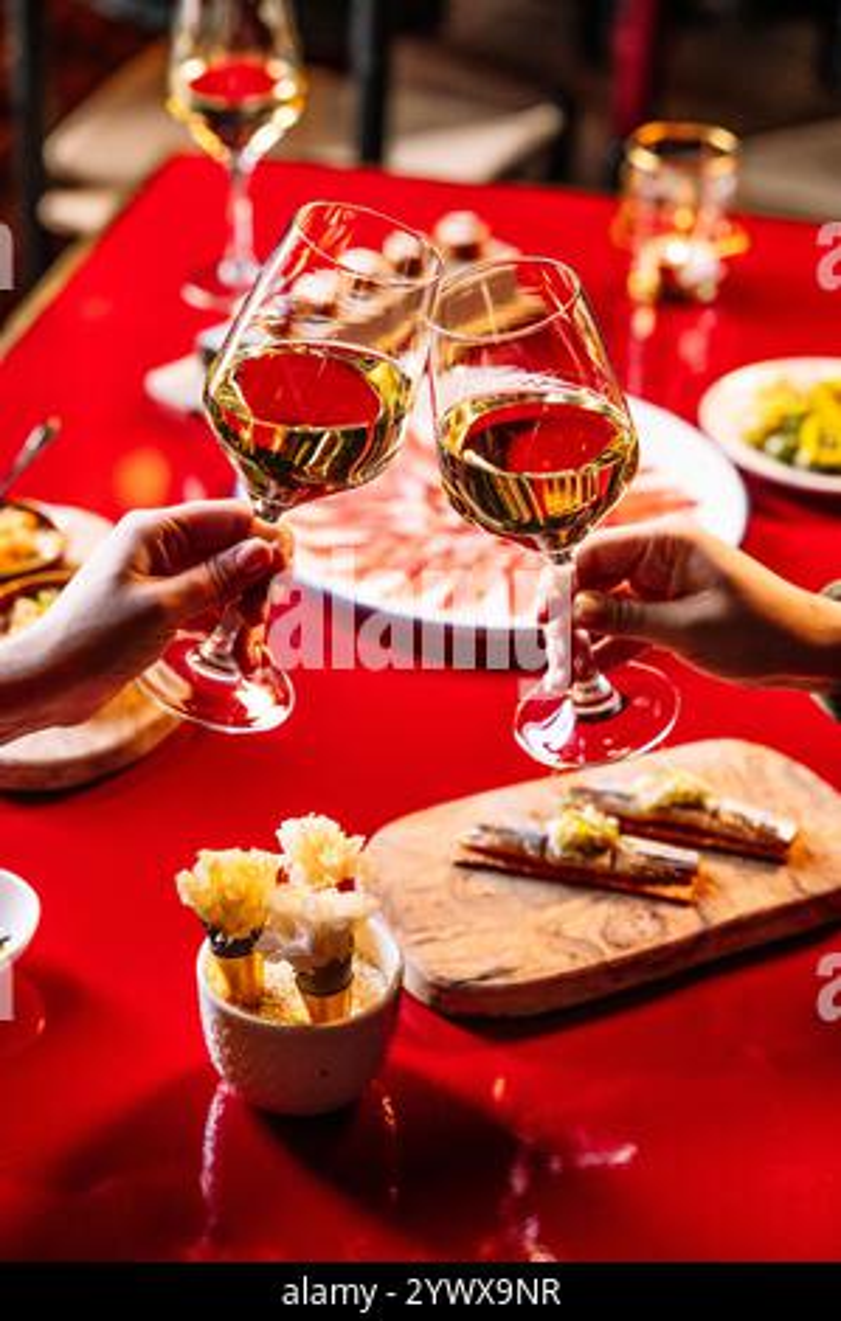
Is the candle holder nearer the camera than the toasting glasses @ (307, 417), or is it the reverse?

the toasting glasses

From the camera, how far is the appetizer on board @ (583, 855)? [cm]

129 cm

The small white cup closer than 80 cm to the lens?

no

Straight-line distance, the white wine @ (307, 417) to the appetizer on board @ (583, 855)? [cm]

22 cm

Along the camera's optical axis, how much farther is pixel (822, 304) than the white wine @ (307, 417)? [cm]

48 cm

